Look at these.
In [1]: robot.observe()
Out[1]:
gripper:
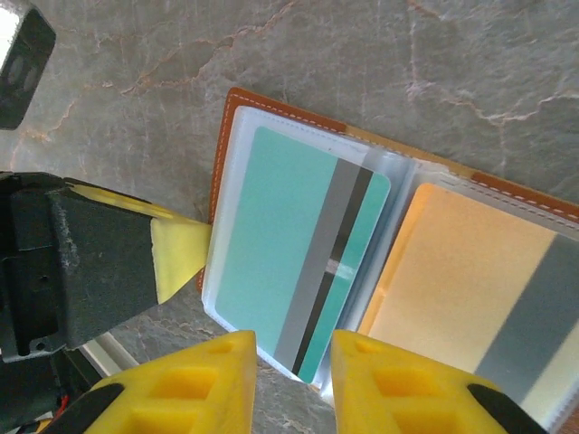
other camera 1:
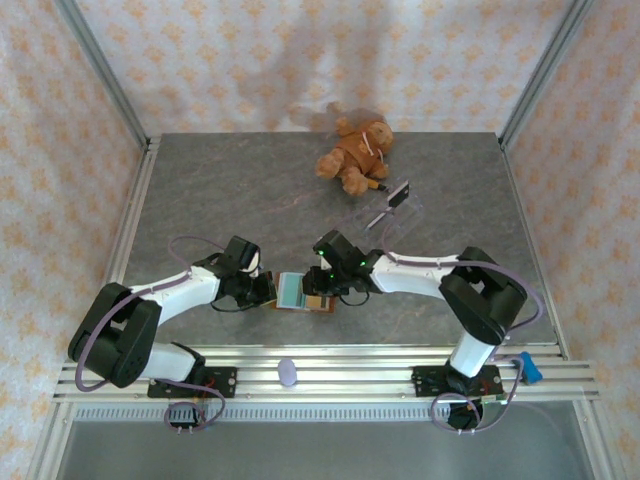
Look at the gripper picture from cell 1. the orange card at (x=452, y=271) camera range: 9.9 cm
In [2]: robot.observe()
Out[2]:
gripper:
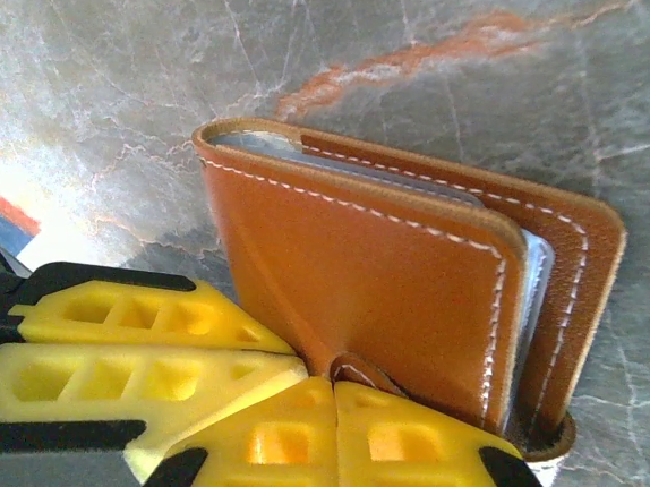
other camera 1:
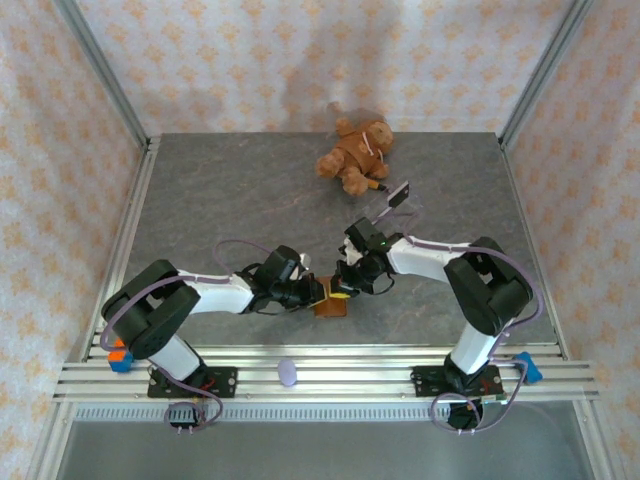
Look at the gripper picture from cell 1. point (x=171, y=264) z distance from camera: 14.4 cm
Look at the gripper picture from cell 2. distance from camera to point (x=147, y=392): 9.0 cm
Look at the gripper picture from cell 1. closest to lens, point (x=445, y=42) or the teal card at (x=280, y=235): point (x=445, y=42)
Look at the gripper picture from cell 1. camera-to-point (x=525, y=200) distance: 9.4 cm
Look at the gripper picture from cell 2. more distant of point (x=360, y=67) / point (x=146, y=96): point (x=146, y=96)
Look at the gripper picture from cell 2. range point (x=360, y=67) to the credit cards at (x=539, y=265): 4.3 cm
